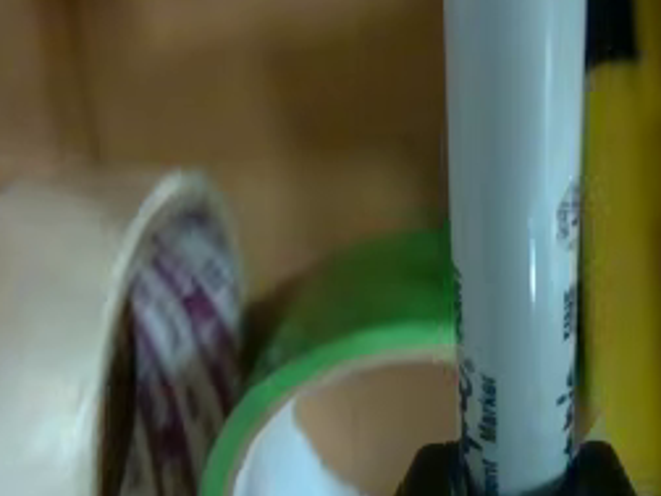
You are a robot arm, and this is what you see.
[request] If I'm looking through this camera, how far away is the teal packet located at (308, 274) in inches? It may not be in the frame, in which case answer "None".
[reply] None
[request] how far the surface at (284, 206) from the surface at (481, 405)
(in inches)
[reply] 4.9
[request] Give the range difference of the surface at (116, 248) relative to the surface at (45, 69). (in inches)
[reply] -1.9
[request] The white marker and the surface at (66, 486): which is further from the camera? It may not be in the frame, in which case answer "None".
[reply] surface at (66, 486)
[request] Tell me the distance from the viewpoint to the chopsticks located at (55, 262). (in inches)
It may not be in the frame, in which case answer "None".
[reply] None
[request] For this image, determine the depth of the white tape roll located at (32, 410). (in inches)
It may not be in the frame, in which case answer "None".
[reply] 5.6
